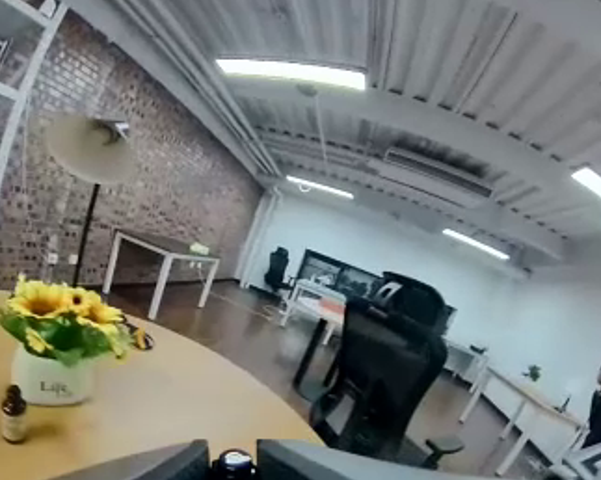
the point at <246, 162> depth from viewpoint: 511.0 cm
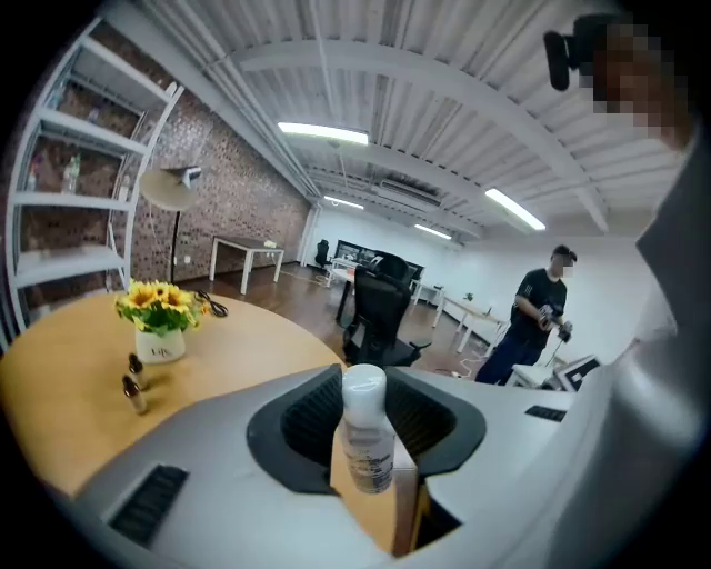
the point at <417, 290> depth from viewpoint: 563.0 cm
